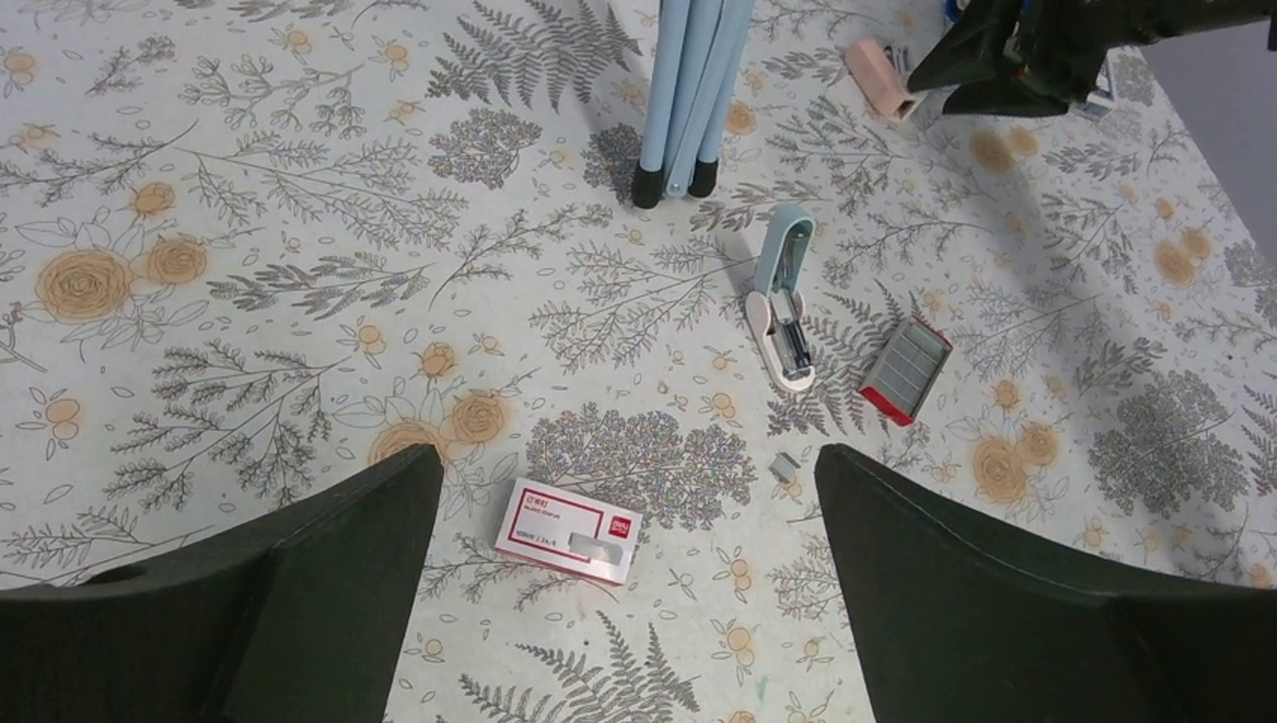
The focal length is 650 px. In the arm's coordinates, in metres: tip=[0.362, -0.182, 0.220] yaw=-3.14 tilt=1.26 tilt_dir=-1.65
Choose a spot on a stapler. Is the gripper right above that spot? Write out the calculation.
Stapler: at (773, 302)
Going straight down, the gripper lands at: (538, 541)
Gap right in the image: about 0.132 m
Gap up in the image: about 0.146 m
Image right, in the arm's axes = (cos(yaw), sin(yaw)) = (cos(-3.14), sin(-3.14)) = (-1.000, -0.002)
Image up, in the arm's axes = (-sin(yaw), cos(yaw)) = (0.002, -1.000)
Move = gap right * image right + gap up * image up = 0.132 * (-1.000, -0.002) + 0.146 * (0.002, -1.000) = (-0.132, -0.146) m
Target = tip + move = (0.362, -0.182) + (-0.132, -0.146) = (0.230, -0.328) m
Length of the move = sqrt((-0.132)^2 + (-0.146)^2) = 0.197 m
Lined up (within 0.02 m)? 0.197 >= 0.02, so no
